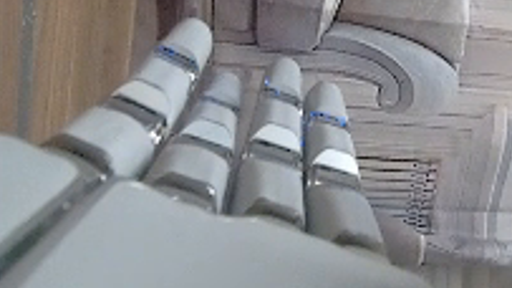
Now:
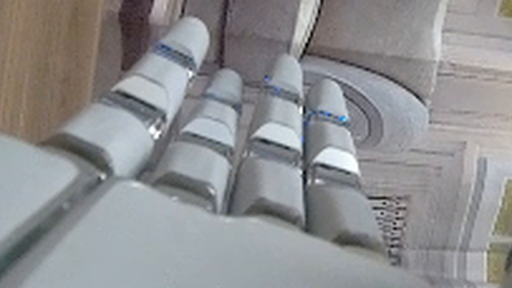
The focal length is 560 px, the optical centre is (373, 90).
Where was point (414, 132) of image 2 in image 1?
[444, 96]
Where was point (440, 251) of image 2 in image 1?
[470, 212]
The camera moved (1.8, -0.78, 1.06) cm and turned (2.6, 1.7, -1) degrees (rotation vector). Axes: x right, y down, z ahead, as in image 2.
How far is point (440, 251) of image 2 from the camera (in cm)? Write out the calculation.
In image 1: (470, 212)
Lens distortion: small, but non-square pixels can throw off triangulation
Depth ≈ 73.8 cm
